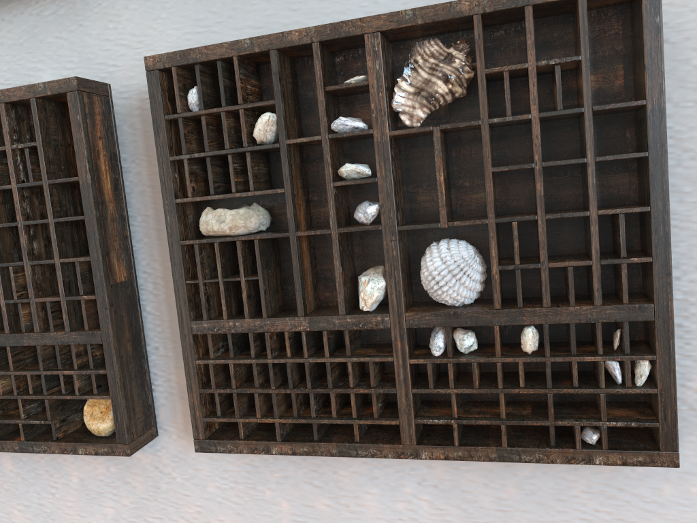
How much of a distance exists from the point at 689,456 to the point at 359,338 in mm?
329

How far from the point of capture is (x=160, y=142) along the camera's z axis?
609 mm

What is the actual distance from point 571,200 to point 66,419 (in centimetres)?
61

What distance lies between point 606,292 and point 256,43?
402 mm

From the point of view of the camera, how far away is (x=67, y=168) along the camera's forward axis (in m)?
0.68

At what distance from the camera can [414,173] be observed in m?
0.59

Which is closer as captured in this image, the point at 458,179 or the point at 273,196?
the point at 458,179

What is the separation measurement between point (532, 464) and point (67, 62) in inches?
27.2

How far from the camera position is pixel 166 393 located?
0.72m

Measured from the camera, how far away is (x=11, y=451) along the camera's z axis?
0.72 metres

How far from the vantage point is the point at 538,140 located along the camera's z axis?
20.1 inches

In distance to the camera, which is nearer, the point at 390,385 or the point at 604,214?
the point at 604,214

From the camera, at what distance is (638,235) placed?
0.55 meters

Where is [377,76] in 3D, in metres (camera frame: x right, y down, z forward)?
(0.03, -0.16, 0.54)

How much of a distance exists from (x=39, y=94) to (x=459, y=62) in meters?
0.44

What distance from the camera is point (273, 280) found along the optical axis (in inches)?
24.6

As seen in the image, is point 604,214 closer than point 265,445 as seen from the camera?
Yes

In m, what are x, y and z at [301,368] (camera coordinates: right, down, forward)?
(-0.05, 0.12, 0.63)

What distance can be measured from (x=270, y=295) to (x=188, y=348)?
4.2 inches

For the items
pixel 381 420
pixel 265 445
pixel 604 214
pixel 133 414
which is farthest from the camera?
pixel 133 414

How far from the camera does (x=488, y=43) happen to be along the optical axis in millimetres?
560

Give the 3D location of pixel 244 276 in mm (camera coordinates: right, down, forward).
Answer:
(-104, 19, 603)

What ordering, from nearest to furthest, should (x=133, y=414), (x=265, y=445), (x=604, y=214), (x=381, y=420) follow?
(x=604, y=214) → (x=381, y=420) → (x=265, y=445) → (x=133, y=414)
